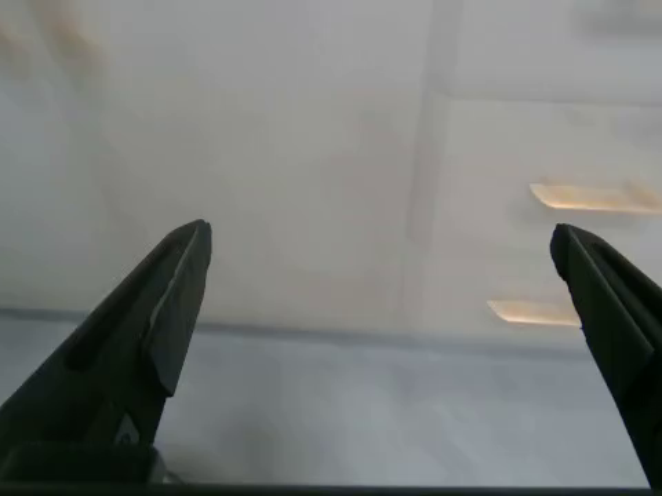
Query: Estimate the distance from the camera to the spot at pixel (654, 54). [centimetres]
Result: Somewhere near 42.8 cm.
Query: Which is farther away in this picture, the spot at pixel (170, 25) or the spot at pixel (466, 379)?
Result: My answer is the spot at pixel (466, 379).
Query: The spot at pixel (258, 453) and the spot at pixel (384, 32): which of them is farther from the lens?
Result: The spot at pixel (258, 453) is further away.
